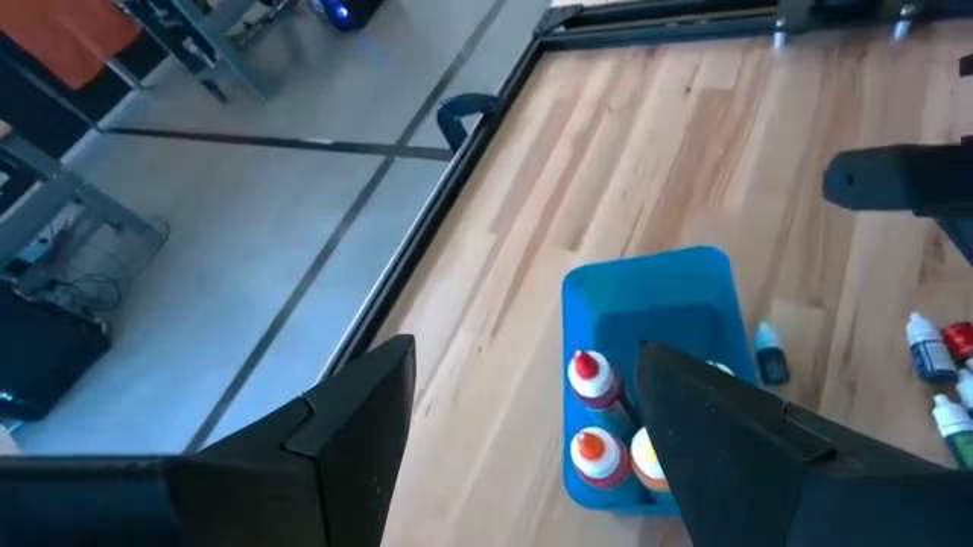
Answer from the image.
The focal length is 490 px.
[request] how far the blue plastic bin seen at (x=660, y=297) from gripper fingers
[reply] 33.5 cm.
[request] How far is the white cap seen at (x=944, y=409) from where the fingertips are?
[reply] 33.9 cm.
